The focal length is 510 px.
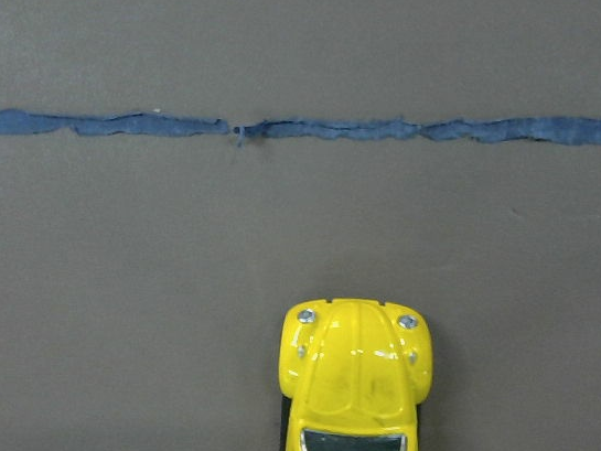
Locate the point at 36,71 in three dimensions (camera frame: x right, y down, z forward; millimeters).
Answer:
(-97, -57, 190)

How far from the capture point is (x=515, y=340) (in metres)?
0.172

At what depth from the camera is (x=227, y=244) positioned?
0.598ft

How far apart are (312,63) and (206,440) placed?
0.138m

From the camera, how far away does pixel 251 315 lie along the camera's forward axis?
18.1 centimetres

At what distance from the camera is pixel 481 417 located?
17.3cm

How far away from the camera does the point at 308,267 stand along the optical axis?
17.9 cm

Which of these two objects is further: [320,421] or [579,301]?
[579,301]

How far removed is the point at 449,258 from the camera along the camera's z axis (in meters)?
0.175

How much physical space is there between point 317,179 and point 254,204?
0.024 m

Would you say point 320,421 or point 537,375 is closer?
point 320,421

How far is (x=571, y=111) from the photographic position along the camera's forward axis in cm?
17.2

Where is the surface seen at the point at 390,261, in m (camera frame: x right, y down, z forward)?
(0.031, 0.013, 0.177)

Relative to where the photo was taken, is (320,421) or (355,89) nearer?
(320,421)

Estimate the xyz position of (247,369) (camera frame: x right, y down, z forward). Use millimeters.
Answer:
(-18, 51, 181)

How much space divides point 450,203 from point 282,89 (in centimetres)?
7.1

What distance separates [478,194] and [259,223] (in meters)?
0.076

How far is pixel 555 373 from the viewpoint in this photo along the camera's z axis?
0.171 metres

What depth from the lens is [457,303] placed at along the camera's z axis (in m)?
0.174

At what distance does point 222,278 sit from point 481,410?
0.327 feet

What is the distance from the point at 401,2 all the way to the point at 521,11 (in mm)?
41
